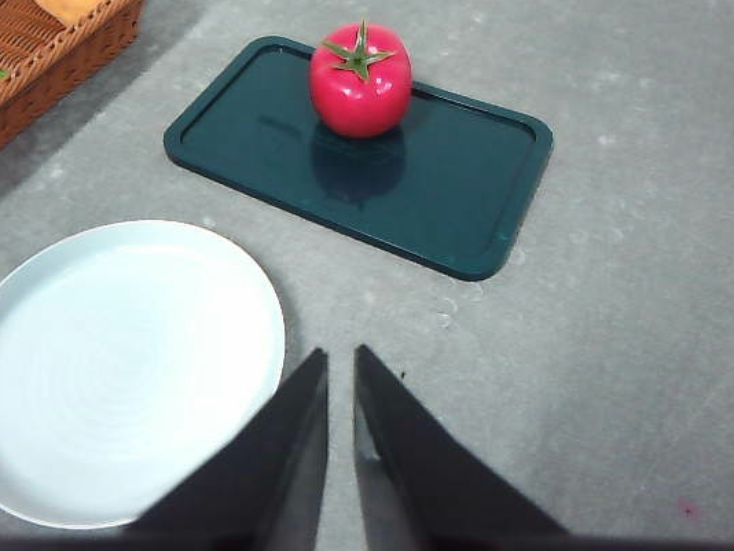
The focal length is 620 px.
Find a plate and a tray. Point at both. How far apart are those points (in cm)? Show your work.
Plate: at (114, 366), depth ≈ 36.0 cm
Tray: at (465, 186), depth ≈ 44.9 cm
Offset in the image plane ≈ 24.7 cm
Depth offset = 44.9 - 36.0 = 8.9 cm
Straight-line distance = sqrt(offset in the image plane^2 + depth offset^2) = sqrt(24.7^2 + 8.9^2) = 26.3 cm
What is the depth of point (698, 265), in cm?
41.4
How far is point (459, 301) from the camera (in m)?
0.395
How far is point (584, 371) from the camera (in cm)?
36.6
